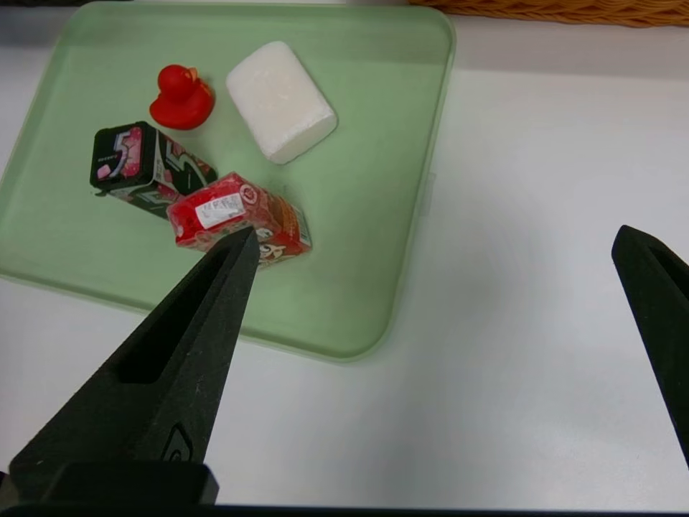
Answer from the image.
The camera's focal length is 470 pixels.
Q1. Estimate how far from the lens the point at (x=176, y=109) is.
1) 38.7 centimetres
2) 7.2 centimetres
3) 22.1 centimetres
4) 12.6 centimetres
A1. 1

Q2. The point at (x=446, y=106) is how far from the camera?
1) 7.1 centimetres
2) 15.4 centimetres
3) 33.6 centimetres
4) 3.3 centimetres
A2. 3

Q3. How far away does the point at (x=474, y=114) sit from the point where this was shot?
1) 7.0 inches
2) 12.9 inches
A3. 2

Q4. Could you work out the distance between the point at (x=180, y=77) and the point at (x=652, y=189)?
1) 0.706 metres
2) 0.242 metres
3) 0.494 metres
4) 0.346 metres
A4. 4

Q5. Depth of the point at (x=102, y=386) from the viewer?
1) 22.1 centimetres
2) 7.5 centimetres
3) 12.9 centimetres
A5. 2

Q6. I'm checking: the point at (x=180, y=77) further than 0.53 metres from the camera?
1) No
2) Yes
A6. 1

